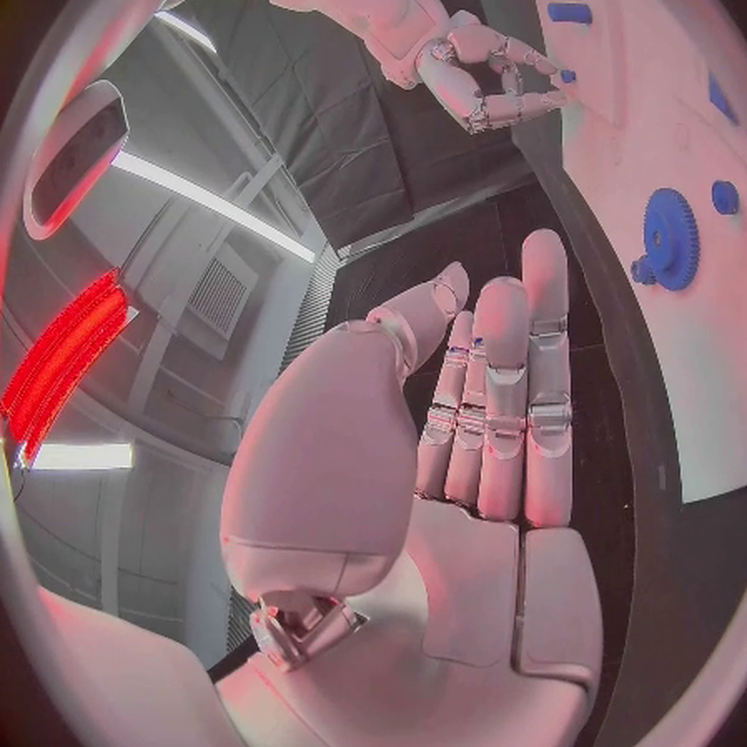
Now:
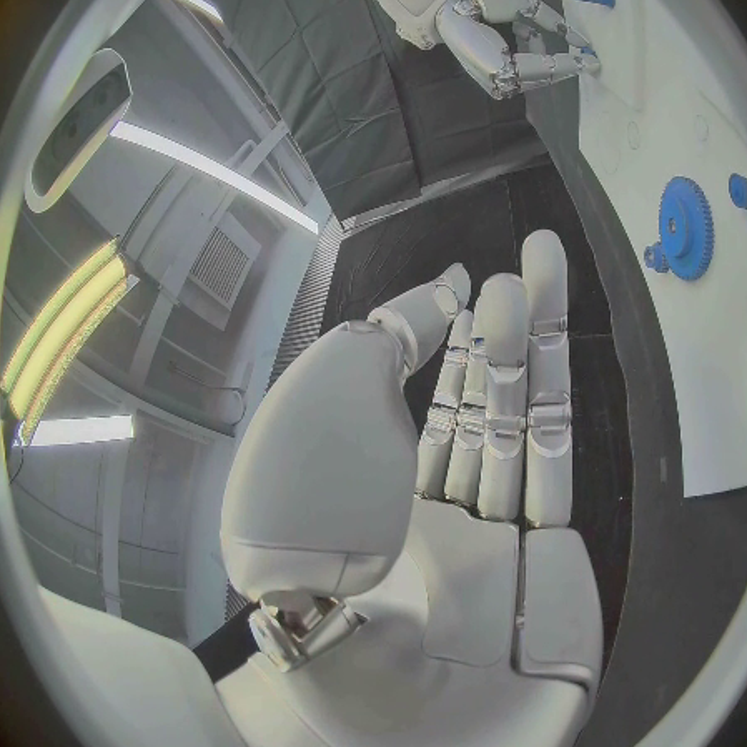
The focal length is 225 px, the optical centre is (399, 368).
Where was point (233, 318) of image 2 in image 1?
[231, 348]
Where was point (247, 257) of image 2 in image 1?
[244, 287]
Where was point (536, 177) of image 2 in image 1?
[524, 196]
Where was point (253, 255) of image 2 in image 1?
[251, 285]
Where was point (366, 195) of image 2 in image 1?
[360, 224]
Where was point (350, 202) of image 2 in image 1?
[344, 231]
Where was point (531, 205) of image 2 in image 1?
[521, 224]
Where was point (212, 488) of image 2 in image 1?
[211, 518]
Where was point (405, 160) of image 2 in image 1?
[397, 188]
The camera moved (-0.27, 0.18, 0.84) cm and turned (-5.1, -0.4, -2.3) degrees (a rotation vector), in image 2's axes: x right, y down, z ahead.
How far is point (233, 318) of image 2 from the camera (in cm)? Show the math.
Same point in image 1: (231, 348)
Lens distortion: too large to triangulate
Depth ≈ 155.3 cm
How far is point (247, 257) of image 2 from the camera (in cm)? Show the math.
Same point in image 1: (244, 287)
Lens distortion: too large to triangulate
Depth ≈ 163.7 cm
